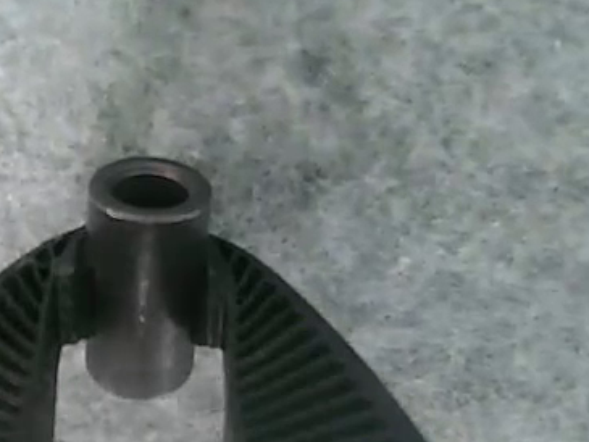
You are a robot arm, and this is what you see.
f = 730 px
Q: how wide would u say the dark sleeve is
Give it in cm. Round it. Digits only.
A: 2
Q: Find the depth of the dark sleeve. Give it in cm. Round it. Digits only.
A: 11
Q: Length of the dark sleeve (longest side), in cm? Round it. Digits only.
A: 4
